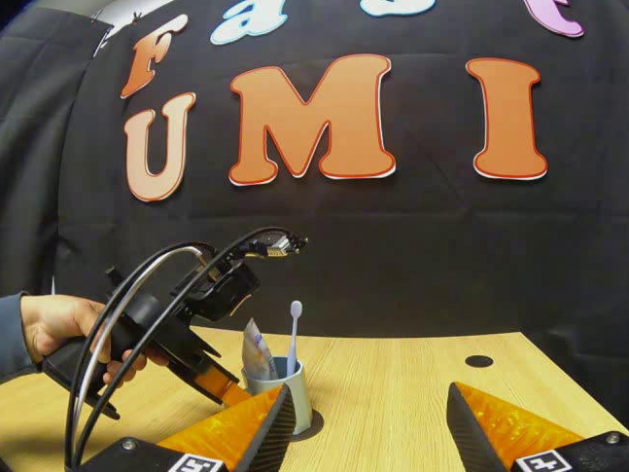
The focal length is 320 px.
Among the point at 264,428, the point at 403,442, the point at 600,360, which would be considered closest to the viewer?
the point at 264,428

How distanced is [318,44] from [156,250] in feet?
2.474

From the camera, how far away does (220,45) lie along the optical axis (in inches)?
26.81

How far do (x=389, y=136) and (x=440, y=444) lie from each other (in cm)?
62.9

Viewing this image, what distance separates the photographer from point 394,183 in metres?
0.624

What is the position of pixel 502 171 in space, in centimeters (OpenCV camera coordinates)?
(38.3, -16.1, 54.8)

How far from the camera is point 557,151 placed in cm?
50.1

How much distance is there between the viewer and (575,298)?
0.540 meters

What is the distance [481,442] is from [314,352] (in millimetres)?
614

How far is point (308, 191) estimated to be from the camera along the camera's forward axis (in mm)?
677

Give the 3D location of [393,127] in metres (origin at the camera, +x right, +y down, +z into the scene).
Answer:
(0.156, -0.259, 0.599)

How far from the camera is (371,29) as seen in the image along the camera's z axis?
56.9cm

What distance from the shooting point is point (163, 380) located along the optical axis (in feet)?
1.671

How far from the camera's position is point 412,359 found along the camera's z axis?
22.04 inches

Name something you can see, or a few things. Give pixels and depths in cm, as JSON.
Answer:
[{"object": "dark coaster", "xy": [313, 427], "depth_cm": 36.8}]

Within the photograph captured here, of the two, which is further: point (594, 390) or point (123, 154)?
point (123, 154)

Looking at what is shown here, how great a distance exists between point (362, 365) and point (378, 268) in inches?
9.57

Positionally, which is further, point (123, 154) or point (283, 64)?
point (123, 154)
